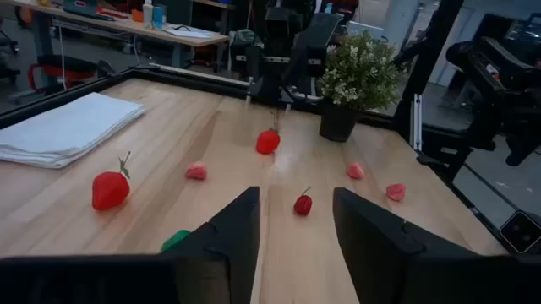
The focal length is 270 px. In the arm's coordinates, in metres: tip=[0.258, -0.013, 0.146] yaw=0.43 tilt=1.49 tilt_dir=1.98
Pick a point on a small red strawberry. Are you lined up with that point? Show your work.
Small red strawberry: pixel (110, 185)
Where the gripper would land, going straight down: below the picture
Offset right in the picture: about -0.162 m
Offset up in the picture: about 0.159 m
Picture right, in the arm's axes = (cos(yaw), sin(yaw)) = (cos(0.43), sin(0.43)) = (0.909, 0.417)
Picture up, in the arm's axes = (-sin(yaw), cos(yaw)) = (-0.417, 0.909)
Move = offset right * picture right + offset up * picture up = -0.162 * (0.909, 0.417) + 0.159 * (-0.417, 0.909) = (-0.214, 0.077) m
New position = tip + move = (0.258, -0.013) + (-0.214, 0.077) = (0.044, 0.064) m
Length of the move = sqrt((-0.214)^2 + 0.077^2) = 0.227 m
Lined up (within 0.02 m)? 0.227 >= 0.02, so no
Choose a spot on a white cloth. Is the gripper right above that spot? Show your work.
White cloth: pixel (49, 139)
Where the gripper would land, going straight down: below the picture
Offset right in the picture: about -0.294 m
Offset up in the picture: about 0.252 m
Picture right, in the arm's axes = (cos(yaw), sin(yaw)) = (cos(0.43), sin(0.43)) = (0.909, 0.417)
Picture up, in the arm's axes = (-sin(yaw), cos(yaw)) = (-0.417, 0.909)
Move = offset right * picture right + offset up * picture up = -0.294 * (0.909, 0.417) + 0.252 * (-0.417, 0.909) = (-0.372, 0.106) m
New position = tip + move = (0.258, -0.013) + (-0.372, 0.106) = (-0.114, 0.093) m
Length of the move = sqrt((-0.372)^2 + 0.106^2) = 0.387 m
Lined up (within 0.02 m)? 0.387 >= 0.02, so no
